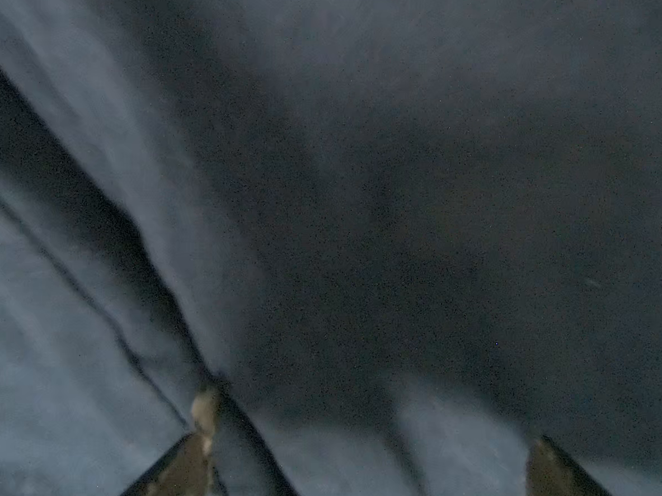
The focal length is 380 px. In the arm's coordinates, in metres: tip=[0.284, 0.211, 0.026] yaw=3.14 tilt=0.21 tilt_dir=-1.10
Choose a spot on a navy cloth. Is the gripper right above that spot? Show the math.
Navy cloth: at (325, 155)
Spot straight below the gripper: (374, 412)
Offset right in the picture ~ -0.011 m
Offset up in the picture ~ 0.067 m
Picture right, in the arm's axes = (cos(yaw), sin(yaw)) = (cos(3.14), sin(3.14)) = (-1.000, 0.002)
Picture up, in the arm's axes = (-sin(yaw), cos(yaw)) = (-0.002, -1.000)
Move = offset right * picture right + offset up * picture up = -0.011 * (-1.000, 0.002) + 0.067 * (-0.002, -1.000) = (0.011, -0.067) m
New position = tip + move = (0.284, 0.211) + (0.011, -0.067) = (0.295, 0.144) m
Distance to move = sqrt(0.011**2 + (-0.067)**2) = 0.068 m
Lined up (within 0.02 m)? 0.068 >= 0.02, so no
